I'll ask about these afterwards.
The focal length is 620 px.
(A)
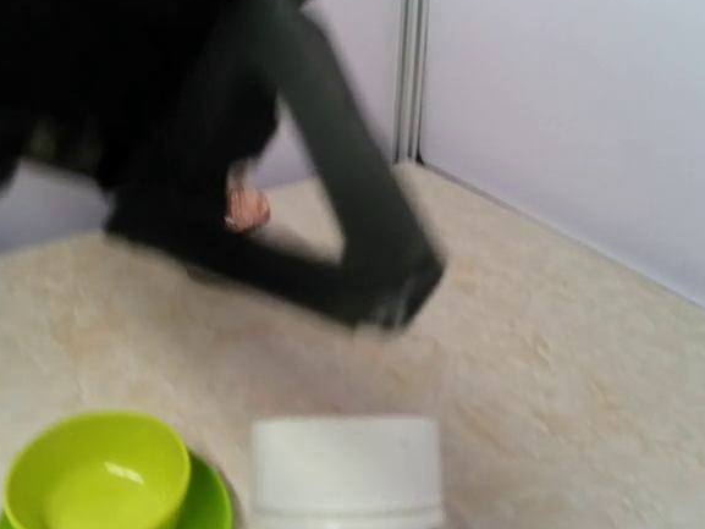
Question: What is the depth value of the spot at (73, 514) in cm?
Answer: 35.8 cm.

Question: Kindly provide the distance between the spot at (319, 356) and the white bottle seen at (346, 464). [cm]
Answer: 46.4 cm.

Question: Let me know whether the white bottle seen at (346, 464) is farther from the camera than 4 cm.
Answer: Yes.

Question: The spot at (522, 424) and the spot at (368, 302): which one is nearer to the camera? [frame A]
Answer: The spot at (368, 302).

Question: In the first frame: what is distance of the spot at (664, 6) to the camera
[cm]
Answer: 60.3 cm.

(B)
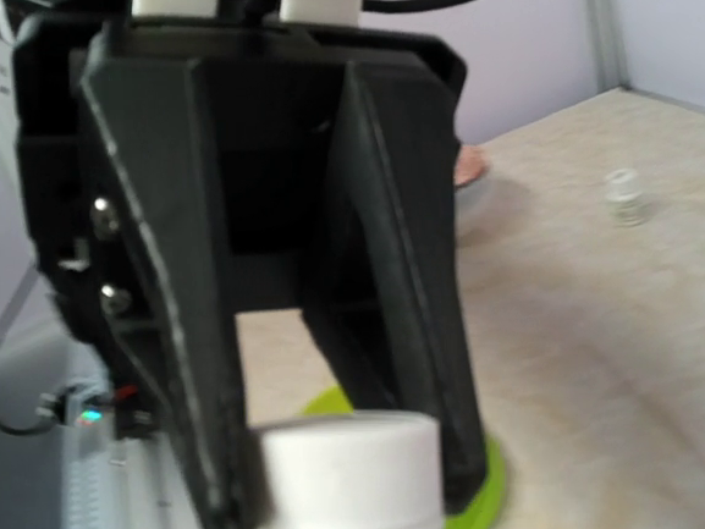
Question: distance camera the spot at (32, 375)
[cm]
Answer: 66.9 cm.

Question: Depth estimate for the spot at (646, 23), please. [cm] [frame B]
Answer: 82.0 cm.

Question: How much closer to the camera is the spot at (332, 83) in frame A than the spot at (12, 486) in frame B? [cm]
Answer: 41.3 cm.

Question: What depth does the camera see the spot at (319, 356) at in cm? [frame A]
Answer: 53.8 cm.

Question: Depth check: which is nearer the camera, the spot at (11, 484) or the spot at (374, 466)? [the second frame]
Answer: The spot at (374, 466).

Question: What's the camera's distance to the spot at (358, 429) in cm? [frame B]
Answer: 7.6 cm.

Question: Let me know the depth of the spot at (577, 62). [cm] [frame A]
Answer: 71.9 cm.

